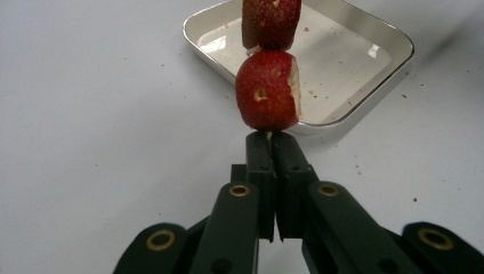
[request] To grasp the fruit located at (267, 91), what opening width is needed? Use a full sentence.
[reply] The width of the fruit located at (267, 91) is 2.3 centimetres.
